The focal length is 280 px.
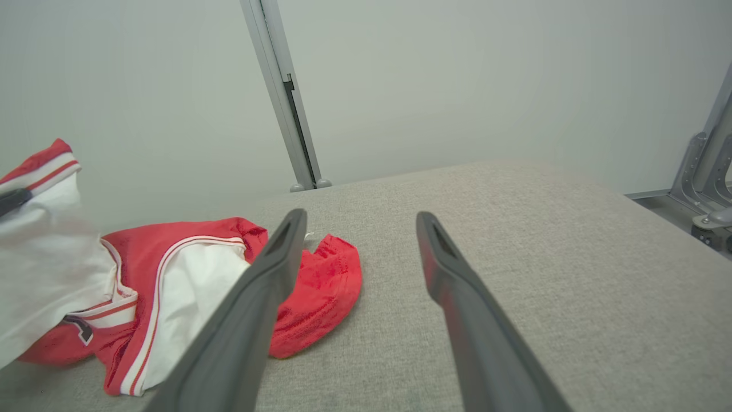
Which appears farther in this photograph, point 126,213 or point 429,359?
point 126,213

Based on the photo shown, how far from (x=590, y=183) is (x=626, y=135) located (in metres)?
0.523

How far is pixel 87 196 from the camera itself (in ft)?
2.390

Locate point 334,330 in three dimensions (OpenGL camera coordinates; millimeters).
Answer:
(-21, -92, -203)

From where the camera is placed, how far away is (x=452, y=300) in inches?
2.95

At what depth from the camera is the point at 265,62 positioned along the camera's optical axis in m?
0.582

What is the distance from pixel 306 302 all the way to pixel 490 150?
25.05 inches

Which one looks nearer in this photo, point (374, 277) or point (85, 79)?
point (374, 277)

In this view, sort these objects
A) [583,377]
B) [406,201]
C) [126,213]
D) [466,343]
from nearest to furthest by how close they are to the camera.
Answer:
1. [466,343]
2. [583,377]
3. [406,201]
4. [126,213]

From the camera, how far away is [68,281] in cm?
21.0

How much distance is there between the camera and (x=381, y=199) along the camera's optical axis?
1.159ft

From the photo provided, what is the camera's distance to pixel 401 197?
35.4cm

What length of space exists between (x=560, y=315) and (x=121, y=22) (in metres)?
0.840

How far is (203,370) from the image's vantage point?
0.053 meters

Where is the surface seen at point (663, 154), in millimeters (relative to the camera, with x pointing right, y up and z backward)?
(773, 126, -688)

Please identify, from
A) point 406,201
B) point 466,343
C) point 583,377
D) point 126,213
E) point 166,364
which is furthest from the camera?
point 126,213

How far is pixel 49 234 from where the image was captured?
0.203 metres

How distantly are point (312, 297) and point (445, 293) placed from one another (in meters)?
0.135

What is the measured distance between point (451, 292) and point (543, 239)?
0.222 meters

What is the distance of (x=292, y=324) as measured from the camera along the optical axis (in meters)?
0.186

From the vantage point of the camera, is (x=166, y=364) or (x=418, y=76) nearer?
(x=166, y=364)

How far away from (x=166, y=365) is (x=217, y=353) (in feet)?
0.612

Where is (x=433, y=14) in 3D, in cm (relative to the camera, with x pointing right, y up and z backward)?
(13.5, 37.1, -54.3)
